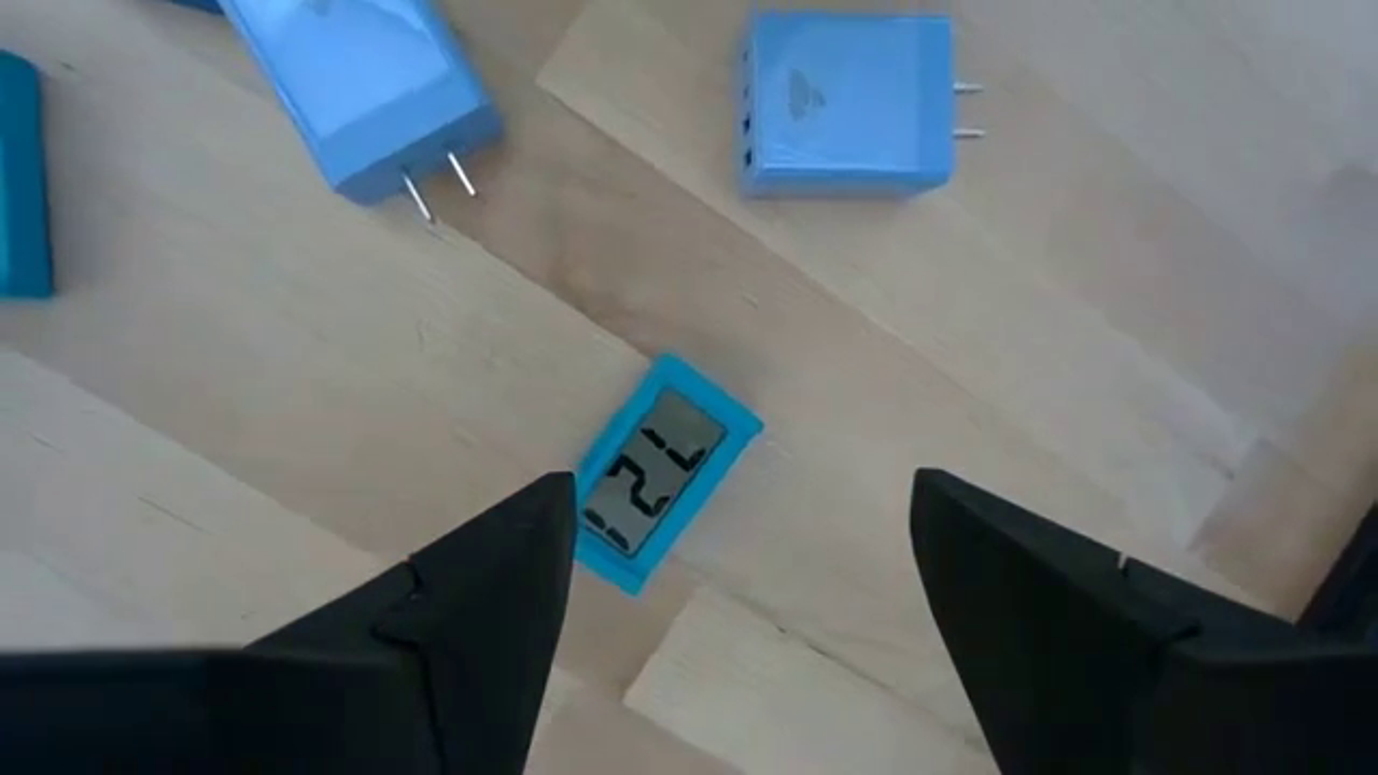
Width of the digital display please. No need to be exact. 0.04m
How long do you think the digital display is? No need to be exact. 0.06m
